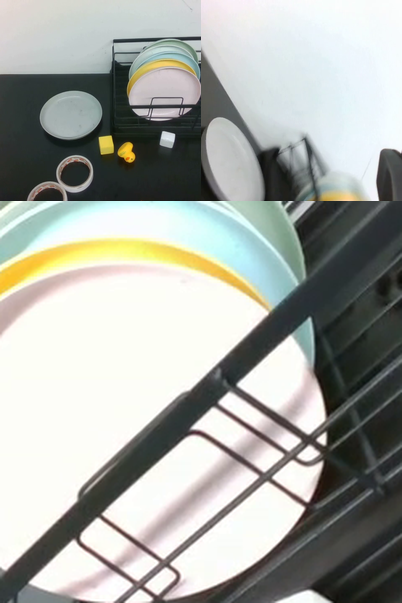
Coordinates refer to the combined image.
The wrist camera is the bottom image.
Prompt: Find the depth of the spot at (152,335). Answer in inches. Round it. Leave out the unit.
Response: 18

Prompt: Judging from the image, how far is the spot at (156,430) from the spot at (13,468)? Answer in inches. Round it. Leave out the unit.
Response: 4

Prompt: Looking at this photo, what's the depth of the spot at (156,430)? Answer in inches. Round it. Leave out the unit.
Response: 16

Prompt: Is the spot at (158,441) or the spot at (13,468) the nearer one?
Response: spot at (158,441)

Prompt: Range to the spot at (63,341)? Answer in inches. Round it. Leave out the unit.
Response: 18

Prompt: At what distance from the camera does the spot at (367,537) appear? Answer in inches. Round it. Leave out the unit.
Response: 18

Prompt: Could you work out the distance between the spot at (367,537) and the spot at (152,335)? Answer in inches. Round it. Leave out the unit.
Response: 5

